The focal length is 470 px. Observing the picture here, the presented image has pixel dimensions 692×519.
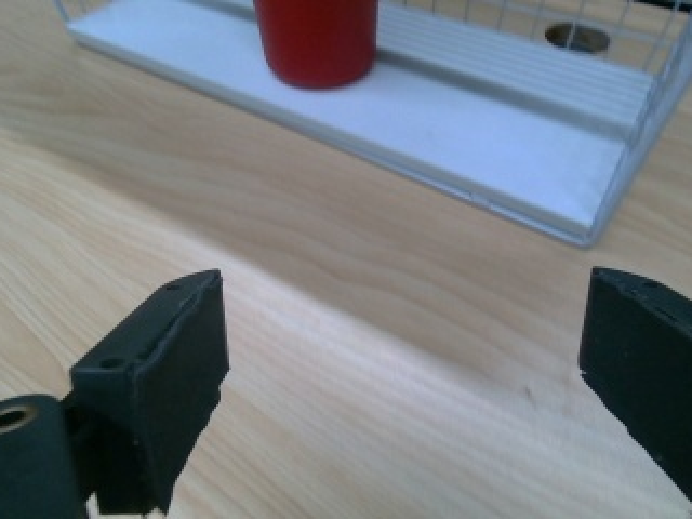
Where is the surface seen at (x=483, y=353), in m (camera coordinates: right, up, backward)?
(0.059, -0.040, -0.198)

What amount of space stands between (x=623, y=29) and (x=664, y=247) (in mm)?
222

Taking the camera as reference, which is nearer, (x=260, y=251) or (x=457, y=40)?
(x=260, y=251)

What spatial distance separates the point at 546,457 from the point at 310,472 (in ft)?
0.29

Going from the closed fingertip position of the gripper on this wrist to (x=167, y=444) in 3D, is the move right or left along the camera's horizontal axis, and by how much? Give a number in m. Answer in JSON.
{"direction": "left", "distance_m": 0.039}

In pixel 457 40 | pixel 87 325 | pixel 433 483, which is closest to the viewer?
pixel 433 483

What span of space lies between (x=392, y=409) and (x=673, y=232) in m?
0.17

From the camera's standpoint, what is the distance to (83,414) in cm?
6.4

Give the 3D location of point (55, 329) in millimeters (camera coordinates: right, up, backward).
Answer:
(-130, -31, -213)

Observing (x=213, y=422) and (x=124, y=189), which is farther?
(x=124, y=189)

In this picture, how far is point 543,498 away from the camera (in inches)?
6.44

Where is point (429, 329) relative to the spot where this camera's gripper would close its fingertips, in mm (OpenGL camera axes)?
(24, -25, -94)

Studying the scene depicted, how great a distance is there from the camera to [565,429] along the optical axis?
6.99 inches

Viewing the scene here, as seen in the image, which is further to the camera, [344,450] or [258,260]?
[258,260]

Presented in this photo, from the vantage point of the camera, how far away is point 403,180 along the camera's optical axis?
264 millimetres

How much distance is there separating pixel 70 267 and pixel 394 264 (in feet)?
0.52

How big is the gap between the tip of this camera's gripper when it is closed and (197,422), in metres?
0.05

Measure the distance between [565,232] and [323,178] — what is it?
13.2 cm

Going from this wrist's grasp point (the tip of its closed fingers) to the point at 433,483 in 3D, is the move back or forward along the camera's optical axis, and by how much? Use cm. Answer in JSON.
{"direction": "forward", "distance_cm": 5.7}

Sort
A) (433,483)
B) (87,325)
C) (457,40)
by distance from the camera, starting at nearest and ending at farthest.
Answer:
(433,483)
(87,325)
(457,40)

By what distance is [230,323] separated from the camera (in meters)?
0.21

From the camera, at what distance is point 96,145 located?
0.29 metres

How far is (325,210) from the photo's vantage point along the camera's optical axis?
25.1cm

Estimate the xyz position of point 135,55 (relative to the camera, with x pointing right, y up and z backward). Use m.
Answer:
(-0.148, 0.144, -0.334)

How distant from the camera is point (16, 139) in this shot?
296mm

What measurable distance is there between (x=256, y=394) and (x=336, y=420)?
34 mm

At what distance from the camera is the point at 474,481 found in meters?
0.17
